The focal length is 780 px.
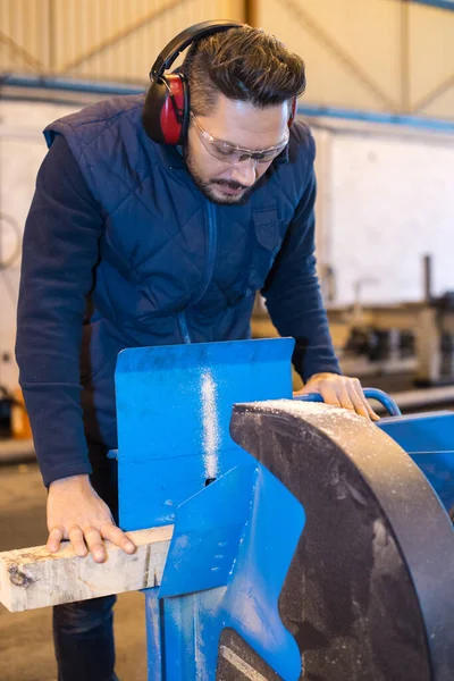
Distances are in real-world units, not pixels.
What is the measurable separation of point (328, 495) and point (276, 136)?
1.89 ft

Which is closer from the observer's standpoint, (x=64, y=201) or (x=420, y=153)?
(x=64, y=201)

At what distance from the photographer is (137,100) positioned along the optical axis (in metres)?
1.21

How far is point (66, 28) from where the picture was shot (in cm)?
549

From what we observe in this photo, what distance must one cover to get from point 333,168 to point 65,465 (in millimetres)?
6192

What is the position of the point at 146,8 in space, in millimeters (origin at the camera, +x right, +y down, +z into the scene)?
(-591, -2451, 5738)

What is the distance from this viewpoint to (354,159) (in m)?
6.99

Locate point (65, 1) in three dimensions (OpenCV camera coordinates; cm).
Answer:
(-114, -238, 546)

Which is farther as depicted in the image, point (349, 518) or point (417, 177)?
point (417, 177)

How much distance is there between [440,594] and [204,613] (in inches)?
16.0

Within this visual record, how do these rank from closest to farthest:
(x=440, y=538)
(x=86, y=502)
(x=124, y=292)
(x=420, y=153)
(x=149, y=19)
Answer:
(x=440, y=538)
(x=86, y=502)
(x=124, y=292)
(x=149, y=19)
(x=420, y=153)

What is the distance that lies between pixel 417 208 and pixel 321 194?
1.19 metres

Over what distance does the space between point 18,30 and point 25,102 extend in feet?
1.59

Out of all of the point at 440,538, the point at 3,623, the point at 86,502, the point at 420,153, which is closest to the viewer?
the point at 440,538

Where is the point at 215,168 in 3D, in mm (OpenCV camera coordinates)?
(-17, -246, 1110)

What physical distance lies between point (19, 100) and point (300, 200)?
14.8 feet

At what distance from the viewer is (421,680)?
62 centimetres

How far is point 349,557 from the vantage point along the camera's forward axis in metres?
0.68

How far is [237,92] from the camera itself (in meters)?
1.03

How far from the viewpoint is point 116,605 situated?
2365 mm

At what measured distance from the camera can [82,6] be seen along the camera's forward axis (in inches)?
218

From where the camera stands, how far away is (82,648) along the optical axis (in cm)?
125

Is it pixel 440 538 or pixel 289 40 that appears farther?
pixel 289 40
